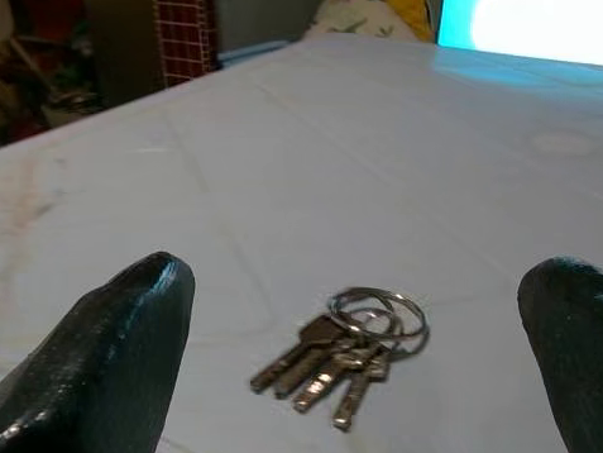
[request] In the actual world, the keys at pixel x=340, y=353 is how far from pixel x=43, y=271? (Unit: centimeters) Roughly is fine. Format: JSON
[reply] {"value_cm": 15}
[request] What depth would a depth sensor at the camera report for pixel x=379, y=420? (Unit: centimeters) Roughly is fine. Format: JSON
[reply] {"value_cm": 17}
[request] Tell me if pixel x=67, y=254 is farther away than the keys at pixel x=340, y=353. Format: JSON
[reply] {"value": true}
[request] What's the camera depth reading for pixel x=119, y=361? (Unit: centimeters) Roughly is fine. Format: JSON
[reply] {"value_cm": 7}
[request] please estimate depth for pixel x=43, y=271
(Unit: centimeters) Roughly is fine. Format: JSON
[reply] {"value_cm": 25}
